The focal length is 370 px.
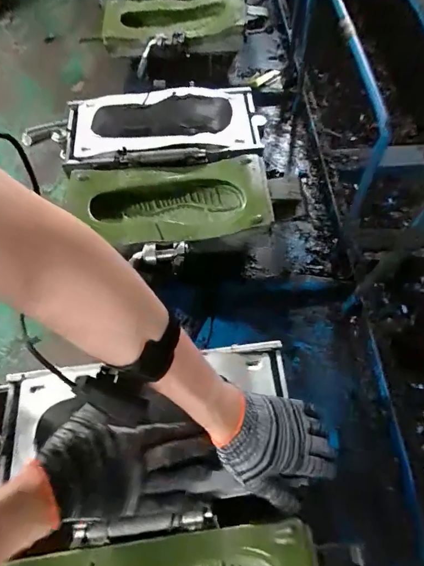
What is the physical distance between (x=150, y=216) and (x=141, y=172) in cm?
10.2

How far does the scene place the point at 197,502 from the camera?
1.451 feet

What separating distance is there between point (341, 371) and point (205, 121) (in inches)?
22.18

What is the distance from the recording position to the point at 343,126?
1.688m

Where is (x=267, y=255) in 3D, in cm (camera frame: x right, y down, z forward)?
(12.3, -6.0, 81.8)

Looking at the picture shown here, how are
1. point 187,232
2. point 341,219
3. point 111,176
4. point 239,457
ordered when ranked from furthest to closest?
1. point 341,219
2. point 111,176
3. point 187,232
4. point 239,457

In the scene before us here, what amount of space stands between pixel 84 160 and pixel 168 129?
0.177 m

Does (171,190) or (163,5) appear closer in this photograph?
(171,190)

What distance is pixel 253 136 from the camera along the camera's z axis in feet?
2.504

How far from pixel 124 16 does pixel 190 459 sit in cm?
113.8

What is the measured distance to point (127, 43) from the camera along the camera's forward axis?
941 mm

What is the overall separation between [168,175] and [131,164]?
7.6 cm

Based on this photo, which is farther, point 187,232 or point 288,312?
point 288,312

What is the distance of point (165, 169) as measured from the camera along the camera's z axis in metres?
0.730

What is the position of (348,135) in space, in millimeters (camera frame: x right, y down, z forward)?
(622, -671, 1669)

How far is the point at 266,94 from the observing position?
1006 millimetres

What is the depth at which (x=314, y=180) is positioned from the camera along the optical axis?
905 millimetres

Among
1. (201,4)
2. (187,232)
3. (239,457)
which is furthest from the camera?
(201,4)

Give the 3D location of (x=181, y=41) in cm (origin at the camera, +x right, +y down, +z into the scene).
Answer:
(-7.4, -59.0, 91.4)

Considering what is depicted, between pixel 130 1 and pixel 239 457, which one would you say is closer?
pixel 239 457

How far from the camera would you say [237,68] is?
41.95 inches

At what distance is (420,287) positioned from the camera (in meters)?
1.507

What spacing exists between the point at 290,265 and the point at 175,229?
0.278 metres
